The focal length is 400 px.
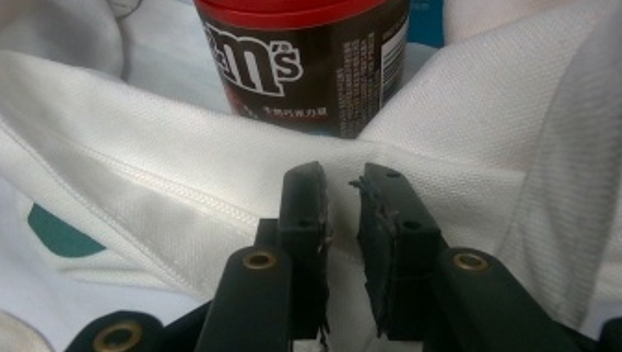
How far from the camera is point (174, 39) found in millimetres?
207

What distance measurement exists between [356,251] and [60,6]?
0.184m

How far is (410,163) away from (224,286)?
2.09 inches

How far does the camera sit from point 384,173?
0.091 m

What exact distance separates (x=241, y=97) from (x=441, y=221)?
6.3cm

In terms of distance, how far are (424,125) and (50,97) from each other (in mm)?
108

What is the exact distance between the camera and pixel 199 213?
105mm

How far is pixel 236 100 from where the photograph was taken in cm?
12.1

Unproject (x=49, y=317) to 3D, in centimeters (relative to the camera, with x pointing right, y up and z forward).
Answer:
(-8.2, -4.4, 12.2)

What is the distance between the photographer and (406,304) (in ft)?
0.244

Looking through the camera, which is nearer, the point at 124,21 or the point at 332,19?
the point at 332,19

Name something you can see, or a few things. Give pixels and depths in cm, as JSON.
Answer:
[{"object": "red-lidded jar", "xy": [302, 43], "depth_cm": 10.1}]

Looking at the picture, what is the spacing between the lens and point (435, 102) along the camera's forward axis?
0.343 feet

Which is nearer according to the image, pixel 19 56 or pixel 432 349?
pixel 432 349

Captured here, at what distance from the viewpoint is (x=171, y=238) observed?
10.1 cm

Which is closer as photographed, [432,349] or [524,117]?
[432,349]

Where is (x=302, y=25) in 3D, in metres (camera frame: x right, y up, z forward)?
(-0.002, 0.036, 0.096)

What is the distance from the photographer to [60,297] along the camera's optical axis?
0.126m
